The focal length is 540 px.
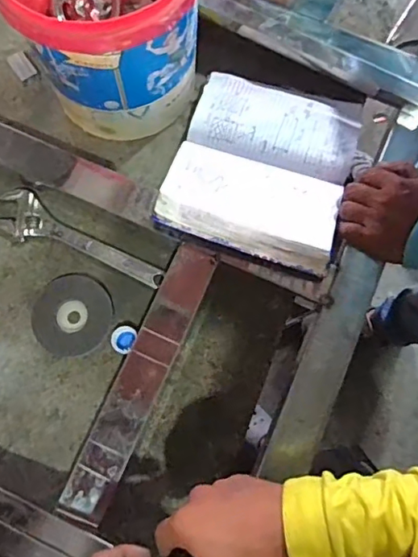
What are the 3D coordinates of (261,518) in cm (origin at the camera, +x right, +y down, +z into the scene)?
(3.9, 18.1, 41.6)

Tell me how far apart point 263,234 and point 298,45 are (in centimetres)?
25.9

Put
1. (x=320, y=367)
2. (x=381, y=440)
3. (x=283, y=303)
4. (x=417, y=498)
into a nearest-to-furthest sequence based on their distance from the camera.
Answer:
(x=417, y=498) < (x=320, y=367) < (x=283, y=303) < (x=381, y=440)

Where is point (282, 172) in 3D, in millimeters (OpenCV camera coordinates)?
(92, -134, 670)

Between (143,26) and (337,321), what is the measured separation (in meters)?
0.38

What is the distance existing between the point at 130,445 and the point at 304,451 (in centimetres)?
18.6

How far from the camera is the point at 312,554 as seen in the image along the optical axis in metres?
0.39

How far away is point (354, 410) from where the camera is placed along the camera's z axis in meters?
1.38

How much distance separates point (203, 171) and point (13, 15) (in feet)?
0.88

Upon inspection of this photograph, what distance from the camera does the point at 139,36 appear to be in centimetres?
50.4

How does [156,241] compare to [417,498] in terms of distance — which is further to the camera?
[156,241]

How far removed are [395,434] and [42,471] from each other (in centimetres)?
102.4

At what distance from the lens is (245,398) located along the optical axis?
0.65 metres

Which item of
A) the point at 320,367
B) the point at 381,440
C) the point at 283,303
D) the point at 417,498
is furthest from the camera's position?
the point at 381,440

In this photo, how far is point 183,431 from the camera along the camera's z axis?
25.26 inches

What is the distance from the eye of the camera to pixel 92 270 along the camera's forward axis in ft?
2.22

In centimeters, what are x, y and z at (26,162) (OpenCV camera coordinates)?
(-23.1, -14.8, 66.5)

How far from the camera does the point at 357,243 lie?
0.63m

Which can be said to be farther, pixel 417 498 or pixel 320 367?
pixel 320 367

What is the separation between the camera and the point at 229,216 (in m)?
0.63

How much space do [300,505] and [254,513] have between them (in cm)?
3.9

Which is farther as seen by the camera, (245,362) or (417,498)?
(245,362)

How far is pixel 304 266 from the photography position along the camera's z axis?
617 mm
